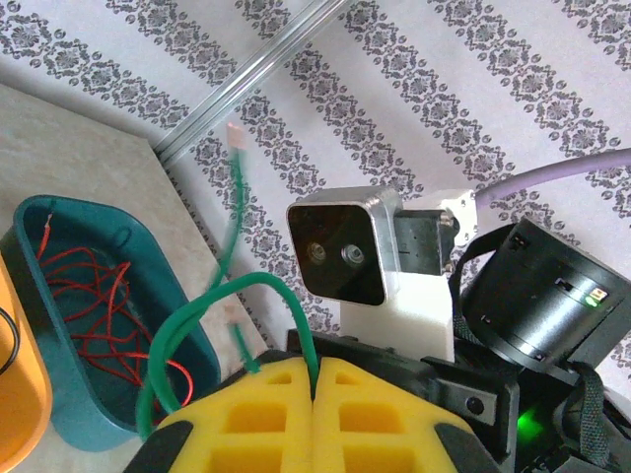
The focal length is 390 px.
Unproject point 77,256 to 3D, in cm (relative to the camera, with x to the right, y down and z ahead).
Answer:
(-26.1, 1.9, 43.4)

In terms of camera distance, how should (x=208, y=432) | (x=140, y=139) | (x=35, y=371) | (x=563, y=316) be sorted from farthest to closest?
1. (x=140, y=139)
2. (x=35, y=371)
3. (x=563, y=316)
4. (x=208, y=432)

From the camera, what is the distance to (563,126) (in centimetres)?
60.6

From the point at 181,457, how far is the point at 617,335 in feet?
0.718

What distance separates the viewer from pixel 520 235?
18.9 cm

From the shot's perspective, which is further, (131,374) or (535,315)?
(131,374)

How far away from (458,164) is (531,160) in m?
0.111

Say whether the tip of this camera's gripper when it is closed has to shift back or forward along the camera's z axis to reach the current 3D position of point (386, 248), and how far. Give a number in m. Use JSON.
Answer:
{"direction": "forward", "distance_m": 0.046}

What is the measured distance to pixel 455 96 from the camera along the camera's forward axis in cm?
66.1

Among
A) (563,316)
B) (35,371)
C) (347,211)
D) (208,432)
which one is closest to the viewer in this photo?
(208,432)

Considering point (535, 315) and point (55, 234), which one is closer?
point (535, 315)

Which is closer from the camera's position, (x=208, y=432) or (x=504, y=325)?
(x=208, y=432)

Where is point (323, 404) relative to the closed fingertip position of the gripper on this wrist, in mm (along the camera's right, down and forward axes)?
(2, -4, -23)

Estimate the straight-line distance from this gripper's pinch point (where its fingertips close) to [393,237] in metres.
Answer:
0.066

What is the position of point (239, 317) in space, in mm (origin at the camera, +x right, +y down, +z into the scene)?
(-117, 131, 651)

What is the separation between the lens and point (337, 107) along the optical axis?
732mm

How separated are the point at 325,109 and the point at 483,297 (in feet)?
2.011

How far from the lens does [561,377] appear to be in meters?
0.197

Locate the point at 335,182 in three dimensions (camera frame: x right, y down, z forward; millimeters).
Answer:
(50, -106, 727)

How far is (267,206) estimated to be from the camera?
77.1 centimetres

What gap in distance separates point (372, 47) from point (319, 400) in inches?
29.82

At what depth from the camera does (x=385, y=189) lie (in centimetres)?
14.4

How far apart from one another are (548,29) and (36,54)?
771 mm

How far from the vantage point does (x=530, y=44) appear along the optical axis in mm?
626

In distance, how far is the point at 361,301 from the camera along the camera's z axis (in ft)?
0.496

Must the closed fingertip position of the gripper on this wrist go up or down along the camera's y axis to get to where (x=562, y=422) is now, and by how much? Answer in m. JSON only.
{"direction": "down", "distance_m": 0.060}

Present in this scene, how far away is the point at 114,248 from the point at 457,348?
41.6 centimetres
